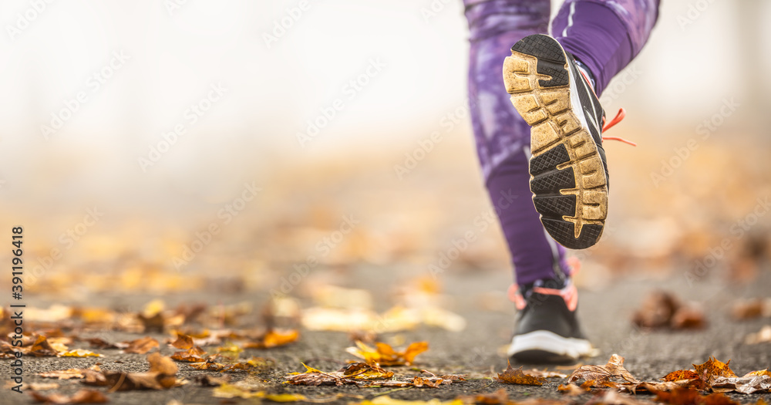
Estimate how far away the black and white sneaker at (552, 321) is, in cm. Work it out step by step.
Opposite edges: (507, 352), (598, 352)
Real size across the line of sight ≈ 11.3 cm
Apparent size = 598 - 507 = 91 px
Focal length ≈ 3590 px
Distance = focal length × real size / apparent size = 3590 × 11.3 / 91 = 445.8 cm
